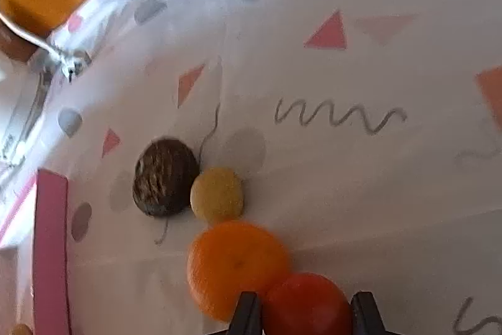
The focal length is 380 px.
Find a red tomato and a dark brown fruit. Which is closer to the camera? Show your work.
Red tomato: at (304, 315), depth: about 11.1 cm
Dark brown fruit: at (166, 172), depth: about 18.7 cm
Depths: 11.1 < 18.7
Closer to the camera: red tomato
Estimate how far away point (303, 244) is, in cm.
15.7
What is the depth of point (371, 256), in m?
0.14
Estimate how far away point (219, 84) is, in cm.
21.7
